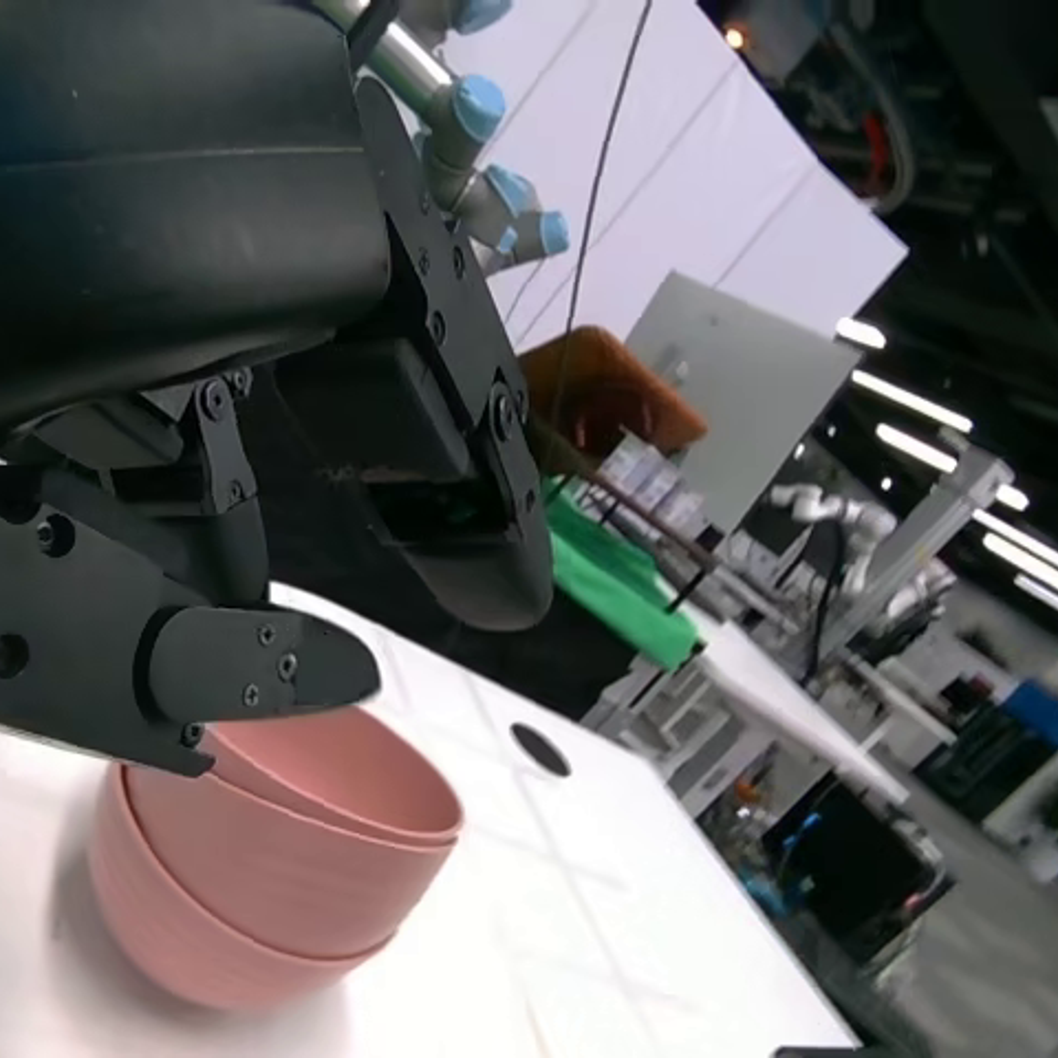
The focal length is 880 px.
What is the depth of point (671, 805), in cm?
77.4
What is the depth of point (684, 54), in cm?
187.4
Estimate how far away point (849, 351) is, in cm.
139.2
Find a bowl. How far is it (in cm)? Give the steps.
Pixel: (190, 953)
Opposite edges: (91, 843), (310, 991)
Size in pixels = √((310 - 91)² + (991 - 843)²) = 264 px
Physical size ≈ 8.2 cm
Distance = focal length · physical size / size in pixels = 880 · 8.2 / 264 = 27.3 cm
